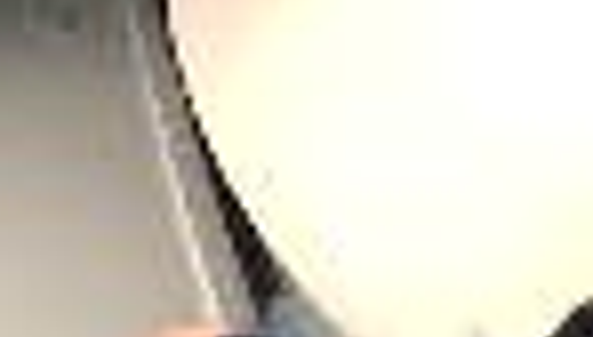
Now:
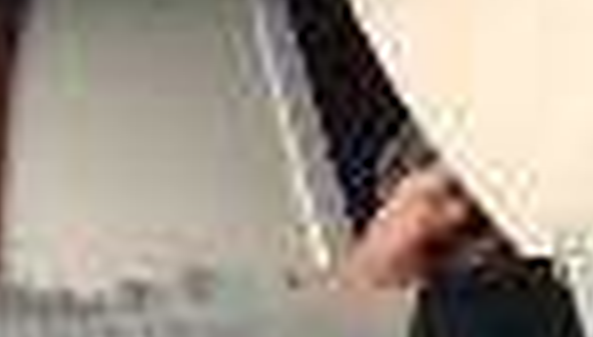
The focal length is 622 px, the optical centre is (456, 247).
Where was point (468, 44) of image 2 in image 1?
[278, 127]
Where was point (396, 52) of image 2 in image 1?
[225, 132]
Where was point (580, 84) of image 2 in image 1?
[357, 162]
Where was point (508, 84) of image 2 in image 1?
[306, 162]
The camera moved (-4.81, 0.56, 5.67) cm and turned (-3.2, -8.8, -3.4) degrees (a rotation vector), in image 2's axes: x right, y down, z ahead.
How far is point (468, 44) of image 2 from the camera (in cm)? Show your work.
In image 1: (278, 127)
Lens distortion: too large to triangulate
Estimated depth ≈ 28.6 cm
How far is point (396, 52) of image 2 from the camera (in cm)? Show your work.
In image 1: (225, 132)
Lens distortion: too large to triangulate
Estimated depth ≈ 32.3 cm
